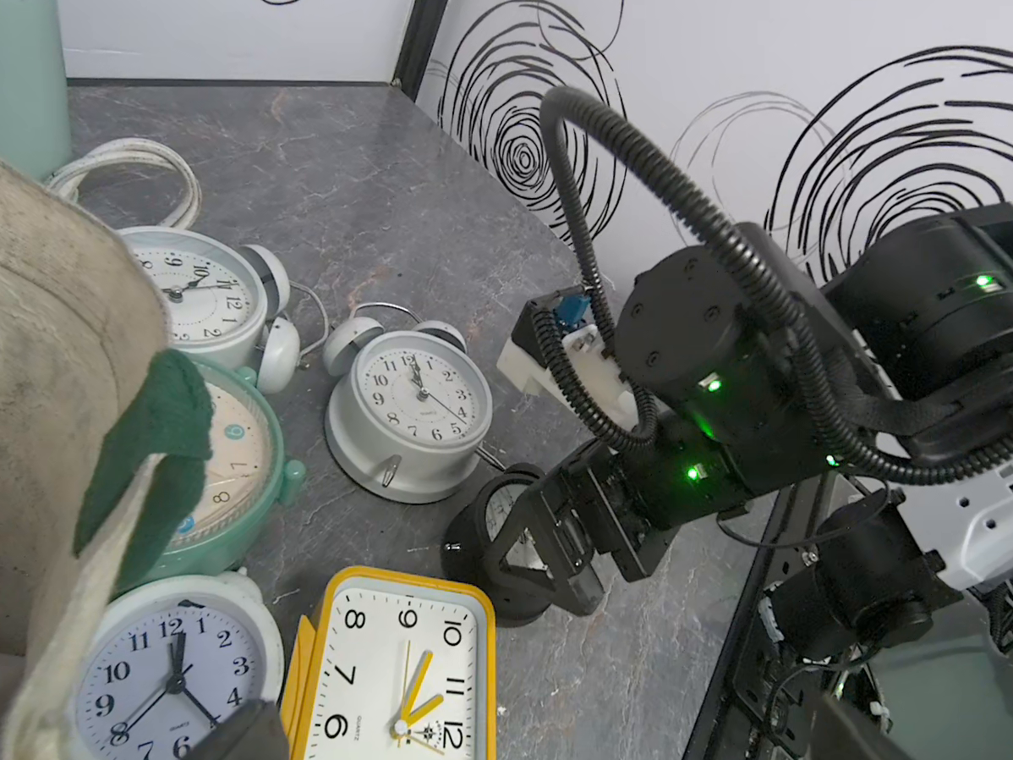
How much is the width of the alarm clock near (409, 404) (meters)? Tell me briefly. Around 0.114 m across.
